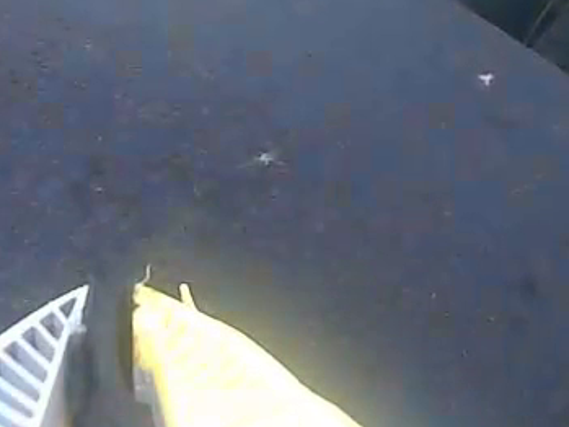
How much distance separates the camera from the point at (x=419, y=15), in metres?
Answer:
0.402 metres
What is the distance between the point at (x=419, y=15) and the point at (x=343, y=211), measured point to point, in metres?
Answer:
0.165 metres
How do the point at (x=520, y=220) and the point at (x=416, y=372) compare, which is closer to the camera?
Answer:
the point at (x=416, y=372)
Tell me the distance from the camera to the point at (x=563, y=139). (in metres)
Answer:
0.373 metres
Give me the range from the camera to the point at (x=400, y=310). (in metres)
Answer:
0.265 metres
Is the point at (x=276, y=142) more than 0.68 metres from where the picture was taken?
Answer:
no
